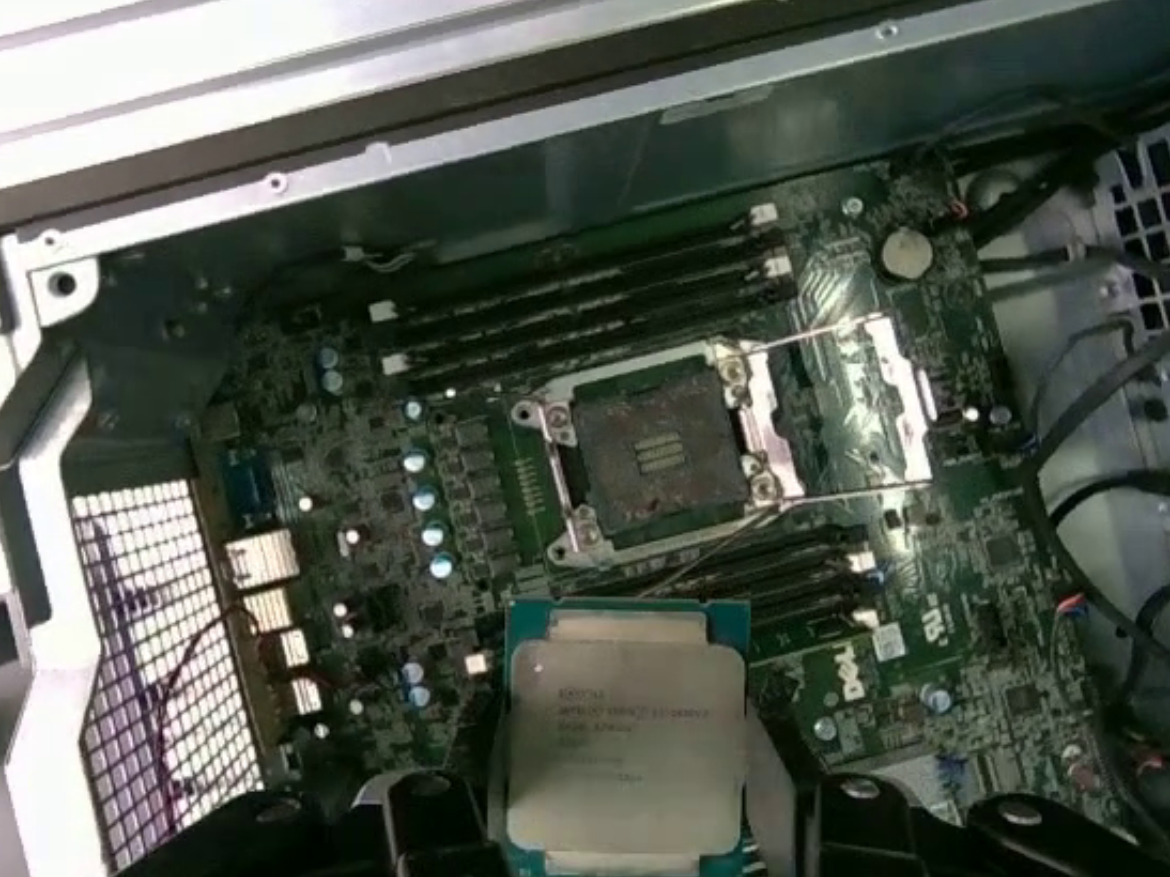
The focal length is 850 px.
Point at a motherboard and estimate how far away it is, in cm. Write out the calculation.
Position in the image: (743, 396)
Edges: (257, 622), (1019, 487)
Span in the image = sqrt((1019 - 257)**2 + (622 - 487)**2) = 774 px
True span ~ 29.4 cm
Distance = focal length * true span / span in the image = 850 * 29.4 / 774 = 32.3 cm
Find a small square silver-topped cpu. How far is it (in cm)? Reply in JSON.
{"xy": [625, 728], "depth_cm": 15.3}
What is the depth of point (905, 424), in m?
0.28
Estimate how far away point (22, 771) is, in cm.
17.5
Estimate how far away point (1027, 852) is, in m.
0.10
